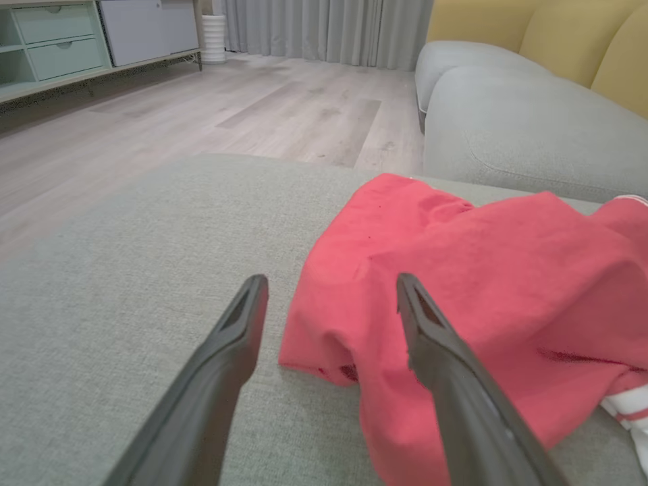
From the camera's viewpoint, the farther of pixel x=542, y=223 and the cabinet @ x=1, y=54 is the cabinet @ x=1, y=54.
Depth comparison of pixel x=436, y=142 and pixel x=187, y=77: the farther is pixel x=187, y=77.
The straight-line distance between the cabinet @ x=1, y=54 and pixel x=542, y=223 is 2158 millimeters.
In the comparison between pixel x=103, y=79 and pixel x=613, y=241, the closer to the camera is pixel x=613, y=241.
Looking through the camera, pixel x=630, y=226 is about 202 millimeters away.
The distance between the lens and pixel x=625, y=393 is 156 millimeters.
